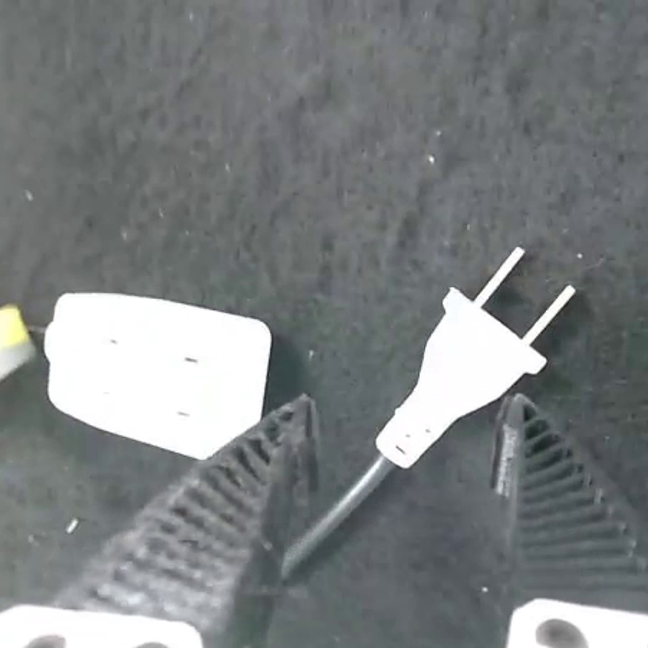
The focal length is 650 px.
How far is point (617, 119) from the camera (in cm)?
13.4
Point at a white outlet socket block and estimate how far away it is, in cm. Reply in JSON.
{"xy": [155, 371], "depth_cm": 14.4}
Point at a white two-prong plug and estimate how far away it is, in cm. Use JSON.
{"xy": [473, 365], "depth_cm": 13.9}
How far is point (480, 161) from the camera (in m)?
0.141
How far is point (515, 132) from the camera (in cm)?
13.9
